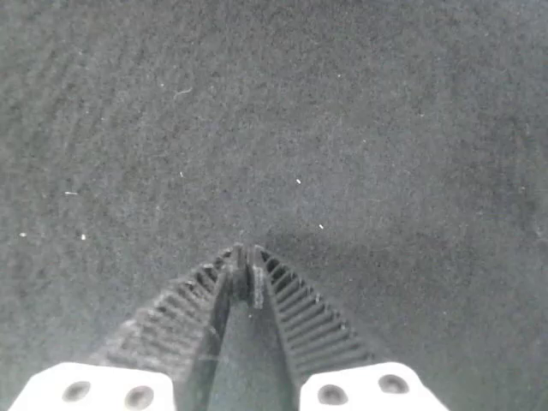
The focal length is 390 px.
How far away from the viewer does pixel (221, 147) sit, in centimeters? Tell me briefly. From where the picture was taken, pixel (221, 147) is about 13.6 cm away.
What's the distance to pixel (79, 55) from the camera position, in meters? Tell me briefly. From the viewpoint of this photo, pixel (79, 55) is 0.134 m away.
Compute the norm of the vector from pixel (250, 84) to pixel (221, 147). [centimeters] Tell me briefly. distance from pixel (250, 84) to pixel (221, 147) is roughly 2.5 cm
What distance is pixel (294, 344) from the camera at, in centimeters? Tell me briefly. Pixel (294, 344) lies at roughly 9.0 cm from the camera.
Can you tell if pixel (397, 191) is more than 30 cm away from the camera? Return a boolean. false
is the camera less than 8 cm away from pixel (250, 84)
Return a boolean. false
